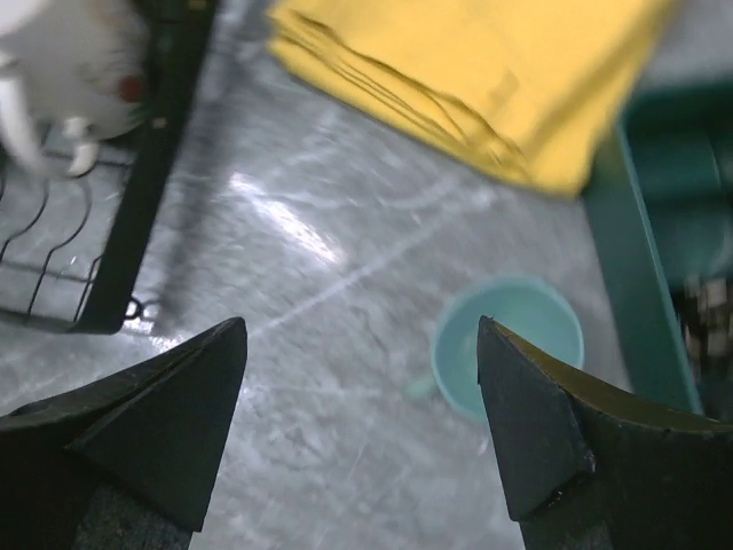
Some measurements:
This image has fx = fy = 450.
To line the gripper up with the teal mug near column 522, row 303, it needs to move 10.2 cm right.
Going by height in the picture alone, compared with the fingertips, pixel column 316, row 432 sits lower.
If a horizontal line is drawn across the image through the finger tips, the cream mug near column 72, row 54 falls above it.
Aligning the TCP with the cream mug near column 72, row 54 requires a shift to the left.
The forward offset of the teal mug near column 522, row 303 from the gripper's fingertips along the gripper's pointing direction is 9.4 cm.
